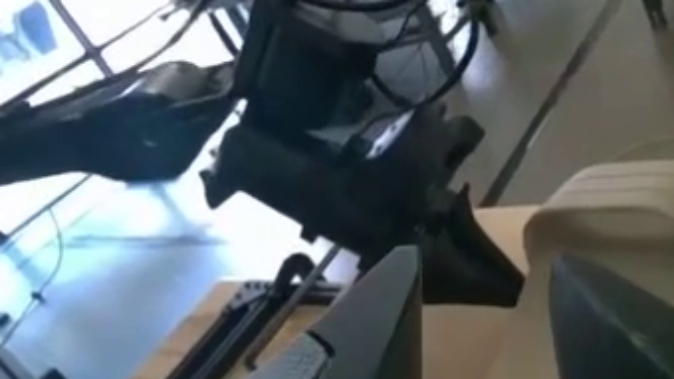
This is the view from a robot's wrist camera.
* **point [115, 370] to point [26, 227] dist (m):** 2.40
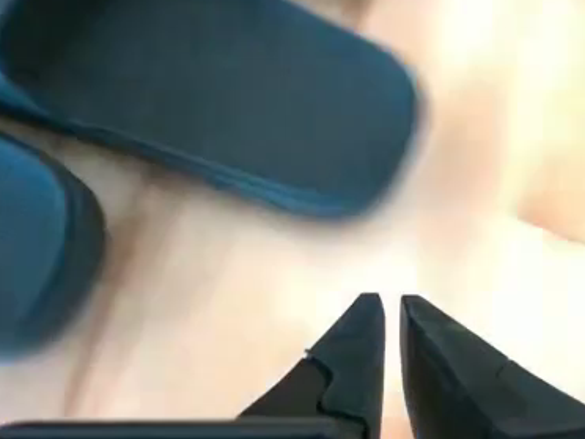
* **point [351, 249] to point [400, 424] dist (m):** 0.07
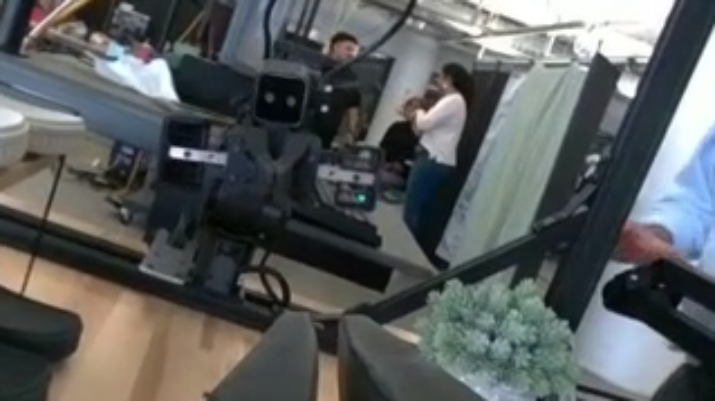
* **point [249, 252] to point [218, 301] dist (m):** 0.06
